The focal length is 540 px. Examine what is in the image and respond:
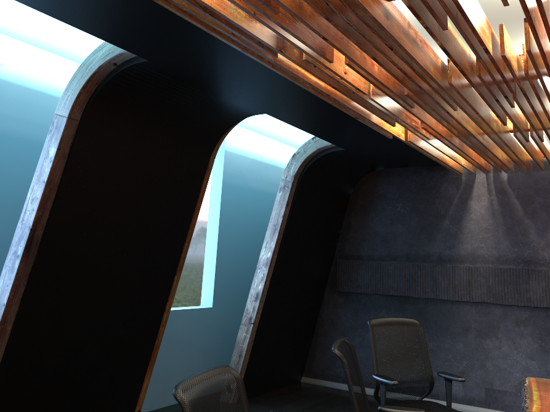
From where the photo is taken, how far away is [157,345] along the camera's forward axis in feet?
18.3

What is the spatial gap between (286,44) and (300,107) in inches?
62.9

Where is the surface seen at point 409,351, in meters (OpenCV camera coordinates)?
(1.19, 1.27, 5.00)

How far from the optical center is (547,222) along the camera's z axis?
6.69 meters

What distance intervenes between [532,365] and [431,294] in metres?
1.39

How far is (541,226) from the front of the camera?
265 inches

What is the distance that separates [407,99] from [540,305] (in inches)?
154

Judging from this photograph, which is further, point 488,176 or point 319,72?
point 488,176

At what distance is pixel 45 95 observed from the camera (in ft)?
17.0

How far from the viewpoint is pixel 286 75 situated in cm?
363

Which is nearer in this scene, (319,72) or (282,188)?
(319,72)

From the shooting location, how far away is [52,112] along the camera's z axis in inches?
207

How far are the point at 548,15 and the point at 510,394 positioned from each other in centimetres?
542

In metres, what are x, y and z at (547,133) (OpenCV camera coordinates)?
(2.46, -0.65, 4.78)

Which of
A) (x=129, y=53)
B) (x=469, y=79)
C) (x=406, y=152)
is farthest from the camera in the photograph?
(x=406, y=152)

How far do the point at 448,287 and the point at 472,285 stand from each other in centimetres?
31

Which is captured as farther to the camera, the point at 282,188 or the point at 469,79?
the point at 282,188

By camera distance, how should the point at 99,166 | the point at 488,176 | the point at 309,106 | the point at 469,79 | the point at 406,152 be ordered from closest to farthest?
the point at 469,79
the point at 99,166
the point at 309,106
the point at 406,152
the point at 488,176

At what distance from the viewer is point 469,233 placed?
23.6ft

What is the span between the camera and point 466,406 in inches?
277

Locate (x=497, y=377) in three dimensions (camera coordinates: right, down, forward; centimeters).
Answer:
(269, 205, 688)

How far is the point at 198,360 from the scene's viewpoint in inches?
281

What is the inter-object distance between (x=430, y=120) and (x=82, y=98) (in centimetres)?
295
